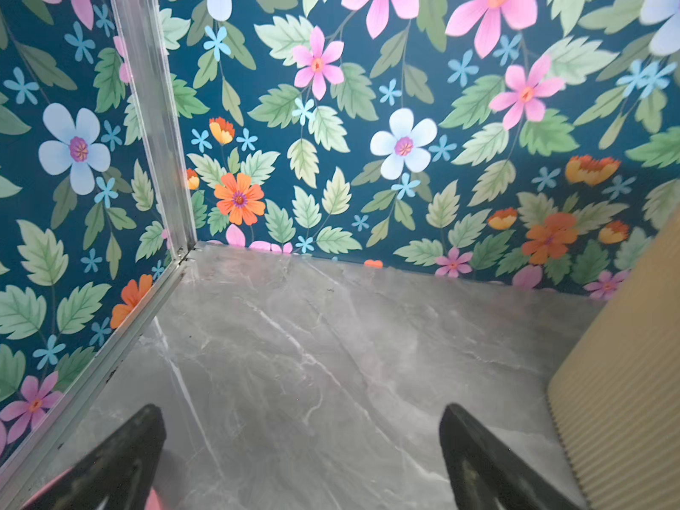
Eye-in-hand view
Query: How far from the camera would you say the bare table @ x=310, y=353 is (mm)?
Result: 338 millimeters.
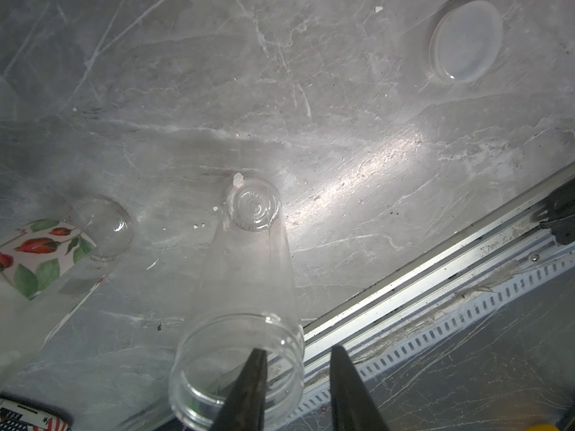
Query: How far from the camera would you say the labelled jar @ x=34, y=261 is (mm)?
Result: 176 millimeters.
